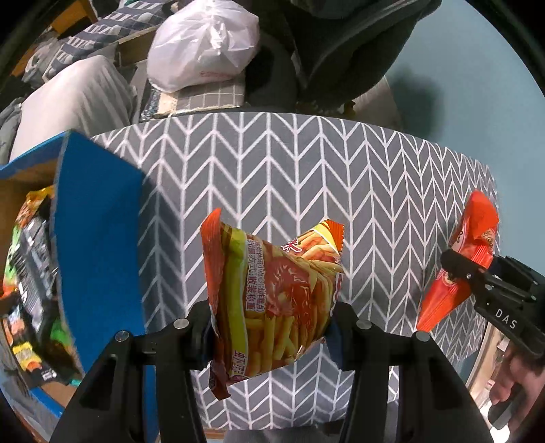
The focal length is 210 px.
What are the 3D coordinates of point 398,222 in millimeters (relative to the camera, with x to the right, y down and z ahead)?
(145, -8, 206)

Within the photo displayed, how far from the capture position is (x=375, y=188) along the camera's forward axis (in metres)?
0.204

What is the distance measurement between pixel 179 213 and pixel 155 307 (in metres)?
0.101

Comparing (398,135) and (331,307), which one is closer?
(331,307)

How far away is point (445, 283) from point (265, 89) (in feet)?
1.676

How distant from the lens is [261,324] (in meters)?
0.069

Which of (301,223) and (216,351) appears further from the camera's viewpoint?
(301,223)

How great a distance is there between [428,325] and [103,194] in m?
0.329

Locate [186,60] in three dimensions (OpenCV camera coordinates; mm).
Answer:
(-165, -330, 284)

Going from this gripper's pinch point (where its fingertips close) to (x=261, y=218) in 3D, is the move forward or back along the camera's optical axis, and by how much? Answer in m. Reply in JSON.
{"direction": "forward", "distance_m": 0.062}

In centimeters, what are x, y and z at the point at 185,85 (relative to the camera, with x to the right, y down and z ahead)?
(-18.0, -30.3, 33.5)

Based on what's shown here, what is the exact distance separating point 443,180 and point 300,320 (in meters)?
0.292

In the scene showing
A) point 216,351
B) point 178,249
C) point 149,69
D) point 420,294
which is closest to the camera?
point 216,351

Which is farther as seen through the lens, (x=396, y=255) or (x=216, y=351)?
(x=396, y=255)

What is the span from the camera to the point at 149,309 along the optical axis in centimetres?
18.0

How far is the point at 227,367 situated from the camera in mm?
69

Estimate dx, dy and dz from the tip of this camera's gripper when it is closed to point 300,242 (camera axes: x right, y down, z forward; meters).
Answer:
(0.016, -0.028, -0.015)

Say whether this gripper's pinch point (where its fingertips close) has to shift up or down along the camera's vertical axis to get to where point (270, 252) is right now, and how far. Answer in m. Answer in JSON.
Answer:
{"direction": "up", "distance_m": 0.025}

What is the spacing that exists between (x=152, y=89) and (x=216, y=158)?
1.360 feet

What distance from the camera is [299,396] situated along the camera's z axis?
191 millimetres

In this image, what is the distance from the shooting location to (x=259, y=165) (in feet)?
0.636

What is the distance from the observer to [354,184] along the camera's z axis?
0.202 m

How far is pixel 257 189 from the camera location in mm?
193

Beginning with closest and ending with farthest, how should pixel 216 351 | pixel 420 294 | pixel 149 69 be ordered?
1. pixel 216 351
2. pixel 420 294
3. pixel 149 69

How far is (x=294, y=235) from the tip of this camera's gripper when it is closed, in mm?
74

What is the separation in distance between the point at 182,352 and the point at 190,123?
0.208 metres

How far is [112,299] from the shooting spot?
5.01 inches
